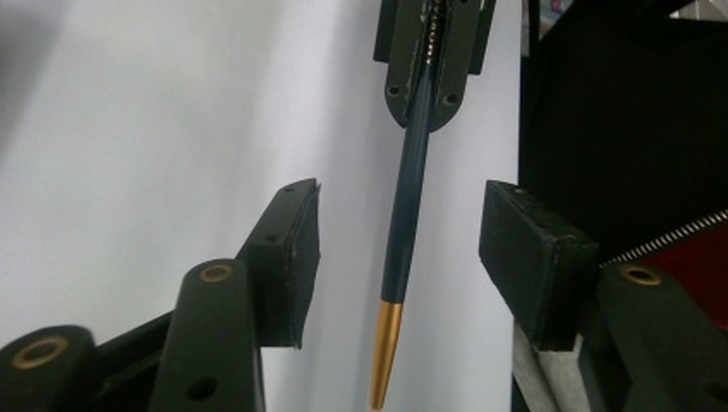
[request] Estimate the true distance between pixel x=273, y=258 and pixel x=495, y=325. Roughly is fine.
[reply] 18 cm
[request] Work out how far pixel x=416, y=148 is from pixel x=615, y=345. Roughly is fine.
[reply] 7 cm
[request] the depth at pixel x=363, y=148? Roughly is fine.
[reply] 21 cm
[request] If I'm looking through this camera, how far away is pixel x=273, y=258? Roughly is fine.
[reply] 7 cm
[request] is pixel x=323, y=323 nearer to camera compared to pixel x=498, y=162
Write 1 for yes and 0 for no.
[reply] 1
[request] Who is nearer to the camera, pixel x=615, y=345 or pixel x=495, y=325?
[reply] Pixel x=615, y=345
